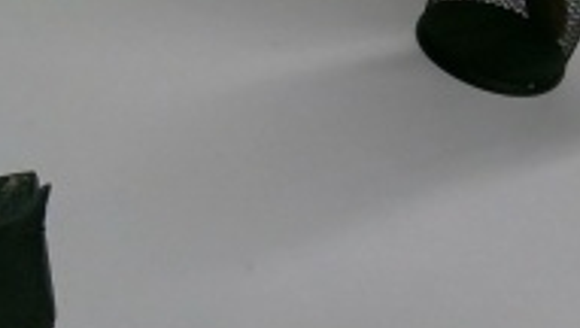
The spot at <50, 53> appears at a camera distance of 0.292 m.
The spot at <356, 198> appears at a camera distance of 0.259 m.
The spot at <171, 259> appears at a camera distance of 0.222 m.
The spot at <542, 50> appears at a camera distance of 0.320 m.
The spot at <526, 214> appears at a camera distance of 0.269 m.
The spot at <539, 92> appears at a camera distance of 0.337 m.
